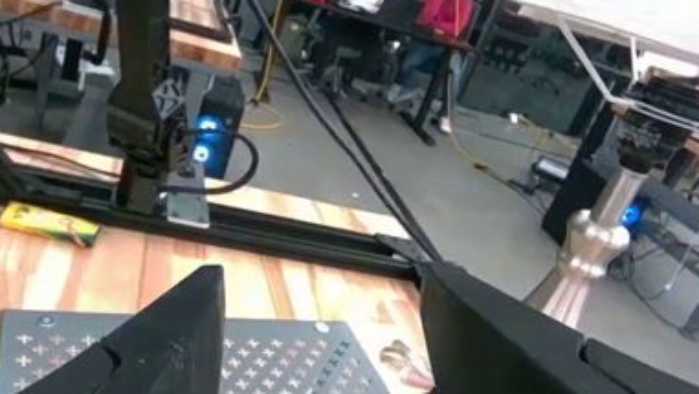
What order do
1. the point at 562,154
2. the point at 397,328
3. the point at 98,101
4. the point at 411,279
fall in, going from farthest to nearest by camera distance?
1. the point at 562,154
2. the point at 98,101
3. the point at 411,279
4. the point at 397,328

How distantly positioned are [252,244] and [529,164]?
460.3 cm

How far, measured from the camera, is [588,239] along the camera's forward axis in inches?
16.71

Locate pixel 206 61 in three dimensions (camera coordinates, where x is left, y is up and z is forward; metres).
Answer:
(0.386, 0.365, 1.578)

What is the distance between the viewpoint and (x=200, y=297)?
0.291 ft

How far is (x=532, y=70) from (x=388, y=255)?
5028mm

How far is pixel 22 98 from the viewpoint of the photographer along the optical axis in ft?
7.96

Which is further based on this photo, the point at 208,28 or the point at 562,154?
the point at 562,154

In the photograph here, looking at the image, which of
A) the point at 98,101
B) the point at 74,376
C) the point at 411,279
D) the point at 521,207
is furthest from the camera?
the point at 521,207

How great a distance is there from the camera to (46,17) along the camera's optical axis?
1.45m

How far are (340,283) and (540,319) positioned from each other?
0.65 m

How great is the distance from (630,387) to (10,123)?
251.2 centimetres

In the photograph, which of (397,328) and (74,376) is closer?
(74,376)

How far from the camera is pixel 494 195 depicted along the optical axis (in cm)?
406.0

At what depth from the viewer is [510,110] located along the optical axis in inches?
219.52

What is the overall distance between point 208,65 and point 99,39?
0.937ft

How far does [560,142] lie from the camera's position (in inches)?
220.72

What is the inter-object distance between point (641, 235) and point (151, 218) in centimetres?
336.2

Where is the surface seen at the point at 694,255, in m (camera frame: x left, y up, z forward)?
(-1.732, -0.298, 3.242)

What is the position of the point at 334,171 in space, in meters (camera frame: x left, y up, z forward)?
(0.093, 0.147, 3.464)

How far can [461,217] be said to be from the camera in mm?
3505

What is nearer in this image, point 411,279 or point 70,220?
point 70,220

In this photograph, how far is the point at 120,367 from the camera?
0.07 meters
